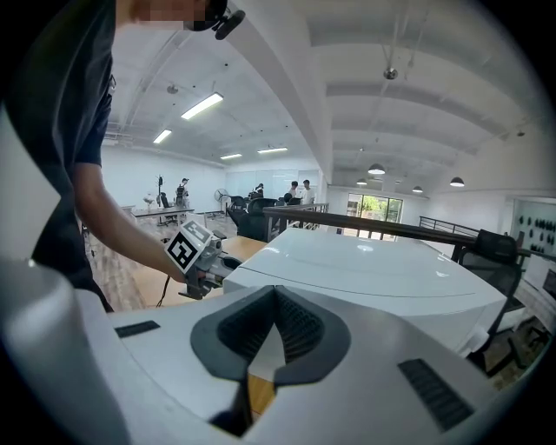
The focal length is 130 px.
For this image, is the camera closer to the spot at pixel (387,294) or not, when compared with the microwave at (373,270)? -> Yes
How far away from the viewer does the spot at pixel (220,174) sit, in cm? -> Around 651.8 centimeters
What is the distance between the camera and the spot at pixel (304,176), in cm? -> Around 556.2 centimeters
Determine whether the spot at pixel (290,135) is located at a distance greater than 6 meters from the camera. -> No
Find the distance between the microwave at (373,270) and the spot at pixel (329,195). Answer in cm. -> Around 641.0 centimeters
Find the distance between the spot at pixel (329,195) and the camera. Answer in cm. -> Around 600.0 centimeters
